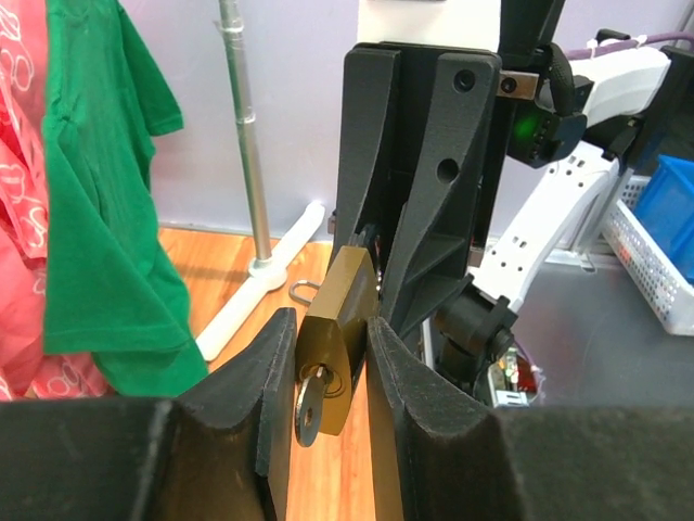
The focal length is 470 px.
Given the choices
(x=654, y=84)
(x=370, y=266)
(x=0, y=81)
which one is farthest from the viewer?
(x=654, y=84)

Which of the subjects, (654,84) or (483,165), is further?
(654,84)

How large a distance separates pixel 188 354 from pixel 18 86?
1.075 ft

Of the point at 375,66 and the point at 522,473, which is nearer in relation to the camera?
the point at 522,473

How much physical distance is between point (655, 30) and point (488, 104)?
62.2 centimetres

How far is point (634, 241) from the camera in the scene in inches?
29.83

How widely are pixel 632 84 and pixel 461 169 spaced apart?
333mm

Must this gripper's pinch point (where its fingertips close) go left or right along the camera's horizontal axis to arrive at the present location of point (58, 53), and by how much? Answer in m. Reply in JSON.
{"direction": "left", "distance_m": 0.192}

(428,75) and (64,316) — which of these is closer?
(428,75)

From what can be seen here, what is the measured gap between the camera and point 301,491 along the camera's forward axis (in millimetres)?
490

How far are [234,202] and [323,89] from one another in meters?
0.270

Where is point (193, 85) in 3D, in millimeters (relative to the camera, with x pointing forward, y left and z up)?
(716, 236, 269)

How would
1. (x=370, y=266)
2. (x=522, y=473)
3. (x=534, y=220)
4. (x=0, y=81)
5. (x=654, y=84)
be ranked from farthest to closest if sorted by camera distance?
(x=534, y=220) > (x=654, y=84) > (x=0, y=81) > (x=370, y=266) > (x=522, y=473)

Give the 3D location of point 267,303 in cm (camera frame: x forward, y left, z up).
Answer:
(68.9, 11.8, -6.3)

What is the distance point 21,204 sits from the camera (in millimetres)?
350

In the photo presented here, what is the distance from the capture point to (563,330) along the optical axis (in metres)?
0.701

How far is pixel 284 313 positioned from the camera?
0.474 feet

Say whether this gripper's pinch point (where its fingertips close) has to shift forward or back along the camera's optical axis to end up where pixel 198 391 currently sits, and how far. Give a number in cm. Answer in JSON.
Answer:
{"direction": "back", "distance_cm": 6.4}

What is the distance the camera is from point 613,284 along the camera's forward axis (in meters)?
0.791

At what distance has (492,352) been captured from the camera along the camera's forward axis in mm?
527

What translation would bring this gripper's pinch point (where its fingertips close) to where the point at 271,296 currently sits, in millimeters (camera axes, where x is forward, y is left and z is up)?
(552, 110, -34)

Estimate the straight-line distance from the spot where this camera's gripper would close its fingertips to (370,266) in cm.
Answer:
2.1

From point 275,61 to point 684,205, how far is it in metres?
0.673

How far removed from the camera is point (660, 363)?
0.668 m

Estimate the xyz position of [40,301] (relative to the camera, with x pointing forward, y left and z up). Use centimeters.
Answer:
(36.1, 24.1, -3.2)

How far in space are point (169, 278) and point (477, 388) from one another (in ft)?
1.356

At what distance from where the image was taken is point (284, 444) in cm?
9.9
